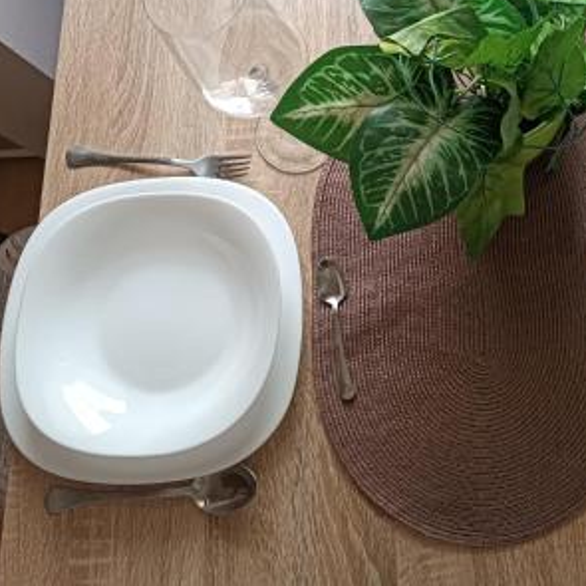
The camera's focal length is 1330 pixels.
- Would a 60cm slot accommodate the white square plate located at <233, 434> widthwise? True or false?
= true
